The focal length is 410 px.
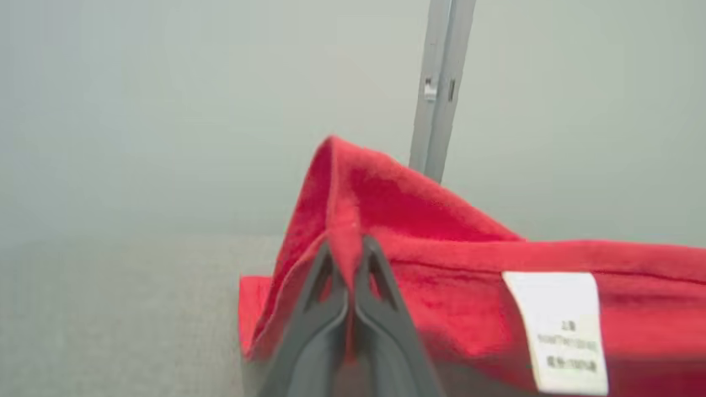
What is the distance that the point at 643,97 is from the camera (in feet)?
2.461

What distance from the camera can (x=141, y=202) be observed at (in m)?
0.725

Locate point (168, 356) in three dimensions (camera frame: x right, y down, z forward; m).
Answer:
(-0.118, 0.100, 0.250)

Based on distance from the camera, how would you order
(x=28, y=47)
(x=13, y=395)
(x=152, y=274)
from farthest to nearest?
(x=28, y=47) > (x=152, y=274) > (x=13, y=395)

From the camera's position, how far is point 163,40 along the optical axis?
0.625 m

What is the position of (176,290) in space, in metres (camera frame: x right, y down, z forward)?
(-0.137, 0.071, 0.309)

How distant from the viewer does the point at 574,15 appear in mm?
682

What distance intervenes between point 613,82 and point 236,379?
30.76 inches

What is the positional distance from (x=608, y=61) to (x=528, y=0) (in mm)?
182

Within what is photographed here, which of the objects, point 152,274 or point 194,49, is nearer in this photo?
point 152,274

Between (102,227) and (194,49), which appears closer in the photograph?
(194,49)

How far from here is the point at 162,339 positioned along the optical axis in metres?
0.261

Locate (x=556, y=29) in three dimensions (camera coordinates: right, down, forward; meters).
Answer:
(0.326, -0.271, 0.687)

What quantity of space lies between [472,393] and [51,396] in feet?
0.808

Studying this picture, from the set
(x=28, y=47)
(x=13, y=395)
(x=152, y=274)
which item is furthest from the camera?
(x=28, y=47)

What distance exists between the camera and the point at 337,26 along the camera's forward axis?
0.646 m

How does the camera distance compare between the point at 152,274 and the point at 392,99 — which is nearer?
the point at 152,274

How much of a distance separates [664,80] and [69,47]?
0.982m

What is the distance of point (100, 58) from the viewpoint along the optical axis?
625mm

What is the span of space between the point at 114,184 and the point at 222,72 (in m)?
0.280

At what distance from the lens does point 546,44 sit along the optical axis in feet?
2.287

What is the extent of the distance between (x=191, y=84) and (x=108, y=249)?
1.236 ft

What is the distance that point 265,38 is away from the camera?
641mm
